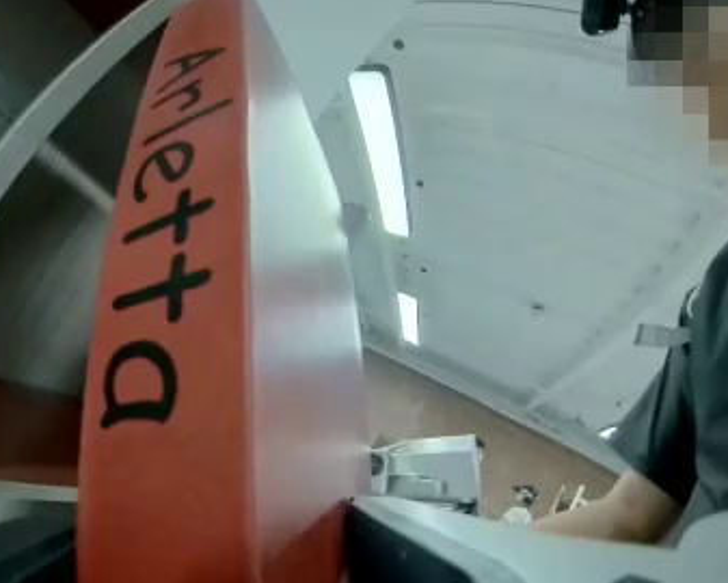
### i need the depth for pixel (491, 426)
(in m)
4.76 metres

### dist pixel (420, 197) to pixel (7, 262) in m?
2.76 metres

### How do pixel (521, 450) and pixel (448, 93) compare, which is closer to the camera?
Pixel (448, 93)

